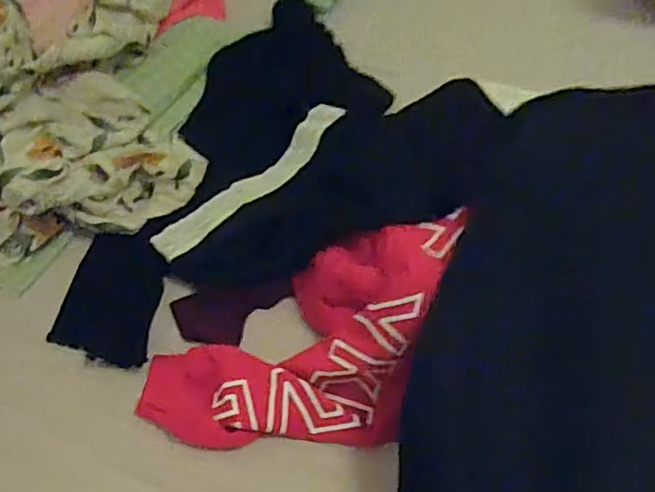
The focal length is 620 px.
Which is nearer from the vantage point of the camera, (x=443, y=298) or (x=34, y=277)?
(x=443, y=298)

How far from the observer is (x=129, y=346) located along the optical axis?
635mm

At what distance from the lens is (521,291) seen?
569 mm

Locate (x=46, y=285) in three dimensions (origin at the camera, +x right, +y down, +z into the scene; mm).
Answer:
(-323, 45, 672)

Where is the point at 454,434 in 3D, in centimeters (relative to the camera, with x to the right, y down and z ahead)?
(9.8, 15.3, 51.6)

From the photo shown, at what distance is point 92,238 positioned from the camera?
70.6cm

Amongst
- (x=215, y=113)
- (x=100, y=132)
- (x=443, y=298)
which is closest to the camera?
(x=443, y=298)

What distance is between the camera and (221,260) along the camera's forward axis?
27.39 inches

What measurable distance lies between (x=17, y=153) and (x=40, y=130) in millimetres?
40

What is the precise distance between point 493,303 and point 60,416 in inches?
16.96

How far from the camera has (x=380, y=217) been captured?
701 mm

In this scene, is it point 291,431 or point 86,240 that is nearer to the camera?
point 291,431

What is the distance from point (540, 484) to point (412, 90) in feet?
1.875

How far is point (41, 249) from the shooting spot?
69.0cm

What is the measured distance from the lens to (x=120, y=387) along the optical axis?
61.8 centimetres

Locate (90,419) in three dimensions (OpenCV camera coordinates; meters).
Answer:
(-0.244, 0.178, 0.596)

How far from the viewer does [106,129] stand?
763mm

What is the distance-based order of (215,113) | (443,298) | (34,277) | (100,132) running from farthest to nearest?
(215,113), (100,132), (34,277), (443,298)

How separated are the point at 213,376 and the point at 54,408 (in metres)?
0.170

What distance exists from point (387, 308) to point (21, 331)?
39.7 cm

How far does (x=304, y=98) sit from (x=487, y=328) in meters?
0.468

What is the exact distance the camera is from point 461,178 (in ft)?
2.269

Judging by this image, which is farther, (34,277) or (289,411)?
(34,277)
